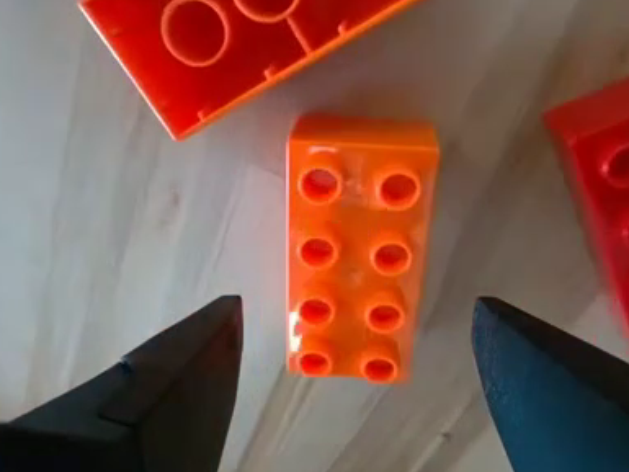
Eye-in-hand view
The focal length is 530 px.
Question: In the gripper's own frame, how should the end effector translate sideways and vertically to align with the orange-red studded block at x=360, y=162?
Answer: left 0.002 m / up 0.031 m

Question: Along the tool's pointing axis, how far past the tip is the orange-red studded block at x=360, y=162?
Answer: 0.013 m

